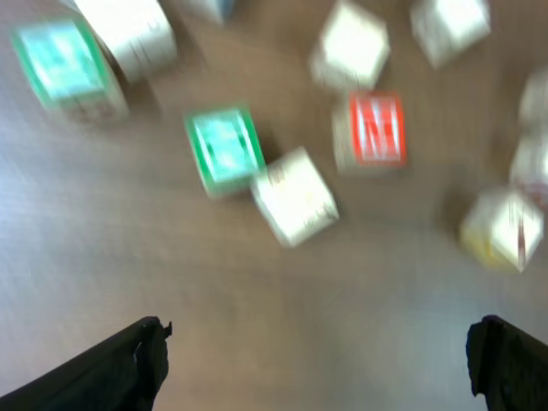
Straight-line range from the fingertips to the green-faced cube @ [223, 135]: 114 millimeters.
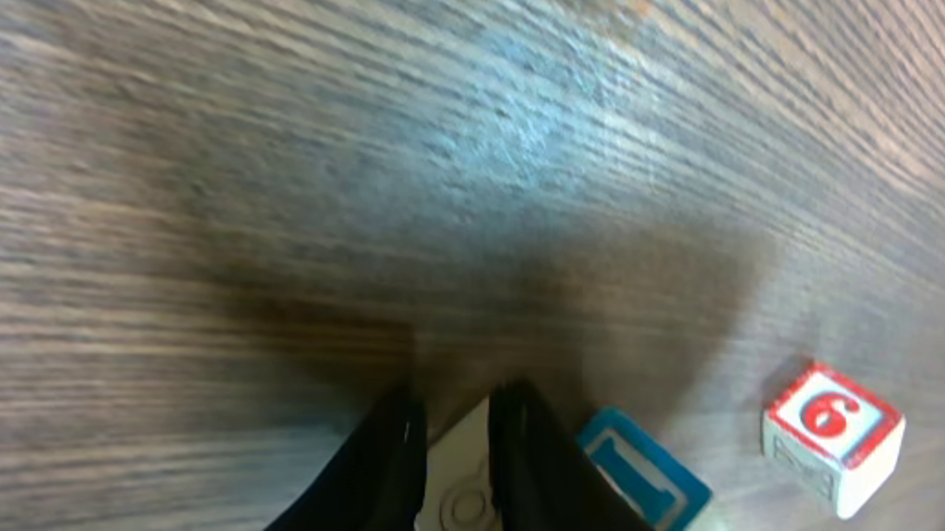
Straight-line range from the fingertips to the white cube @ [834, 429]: 150 millimeters.
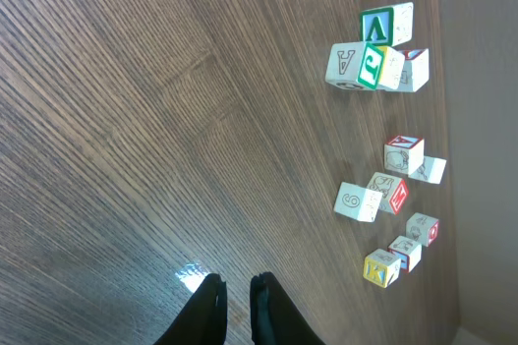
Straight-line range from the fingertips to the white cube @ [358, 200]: 225 millimeters.
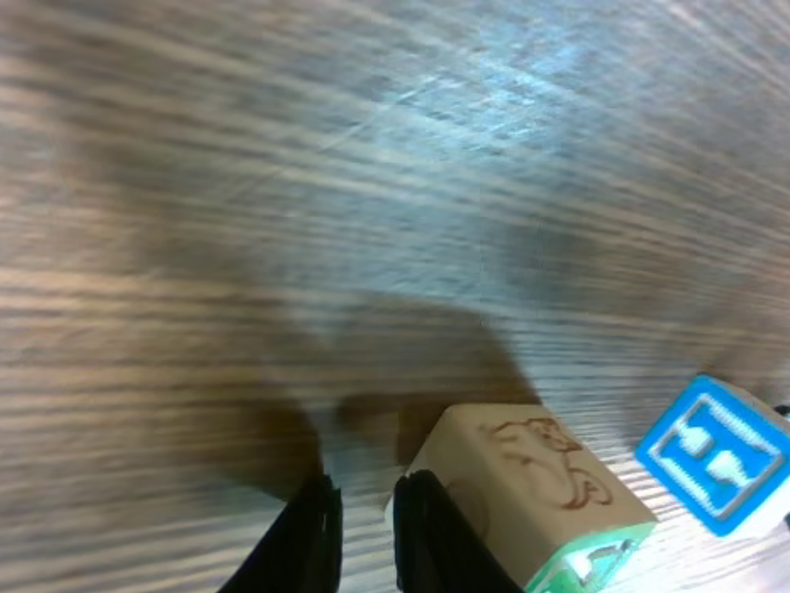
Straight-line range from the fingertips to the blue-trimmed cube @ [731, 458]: 97 millimeters.
